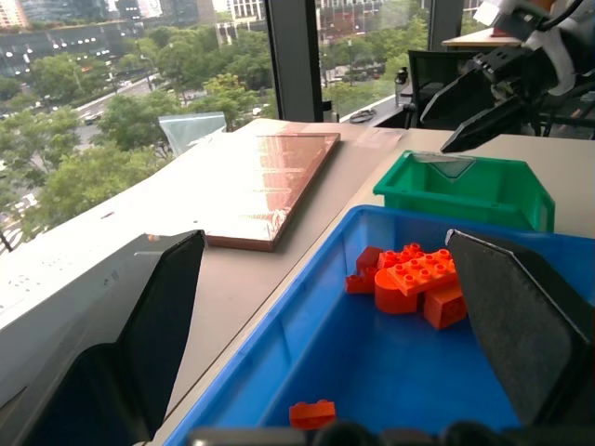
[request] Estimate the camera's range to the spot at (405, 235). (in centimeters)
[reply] 36.0 cm
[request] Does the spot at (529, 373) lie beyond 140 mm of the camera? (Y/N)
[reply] N
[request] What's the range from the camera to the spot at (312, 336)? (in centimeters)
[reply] 30.7 cm
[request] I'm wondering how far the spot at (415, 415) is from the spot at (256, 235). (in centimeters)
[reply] 26.1 cm
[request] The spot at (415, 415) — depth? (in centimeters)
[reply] 24.2 cm
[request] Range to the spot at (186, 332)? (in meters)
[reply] 0.085 m
